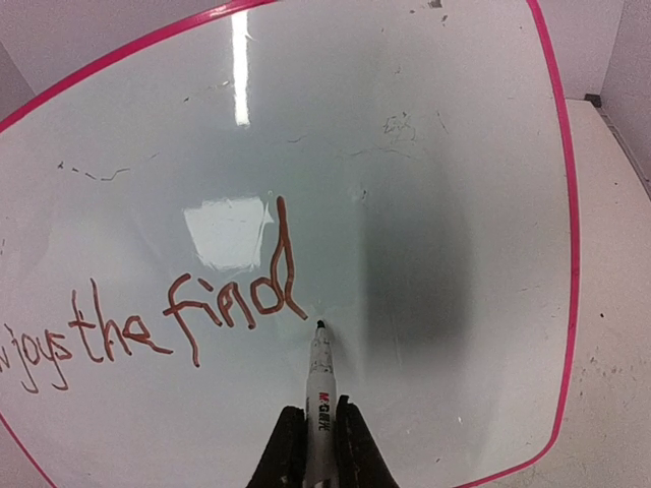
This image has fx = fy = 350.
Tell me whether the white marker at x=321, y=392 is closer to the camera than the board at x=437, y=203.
Yes
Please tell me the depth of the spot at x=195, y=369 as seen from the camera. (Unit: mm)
Roughly 157 millimetres
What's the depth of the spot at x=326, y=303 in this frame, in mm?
Roughly 146 millimetres
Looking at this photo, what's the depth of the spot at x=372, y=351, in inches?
Roughly 6.0 inches
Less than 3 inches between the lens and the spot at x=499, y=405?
No
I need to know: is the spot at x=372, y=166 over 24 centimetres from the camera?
No
